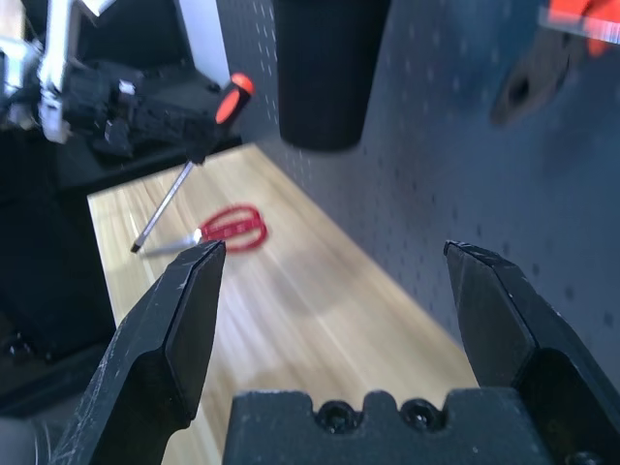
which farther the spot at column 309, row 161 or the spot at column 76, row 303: the spot at column 76, row 303
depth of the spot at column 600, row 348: 0.242 m
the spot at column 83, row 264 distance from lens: 0.906 m
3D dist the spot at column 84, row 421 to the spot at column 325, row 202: 0.468 m
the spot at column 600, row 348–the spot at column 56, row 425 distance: 0.490 m
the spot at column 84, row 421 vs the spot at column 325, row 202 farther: the spot at column 325, row 202
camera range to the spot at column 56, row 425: 0.397 m
